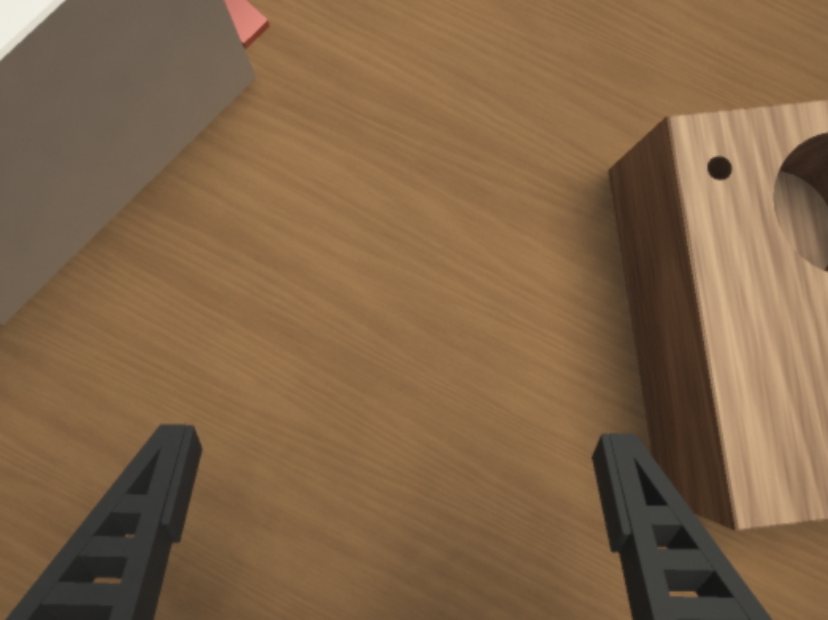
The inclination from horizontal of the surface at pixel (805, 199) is 0 degrees.
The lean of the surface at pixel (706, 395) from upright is 2 degrees.
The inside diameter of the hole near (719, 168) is 0.6 cm.
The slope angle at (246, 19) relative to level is 0 degrees.
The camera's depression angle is 84 degrees.
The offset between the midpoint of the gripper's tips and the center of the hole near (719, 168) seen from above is 9.2 cm.
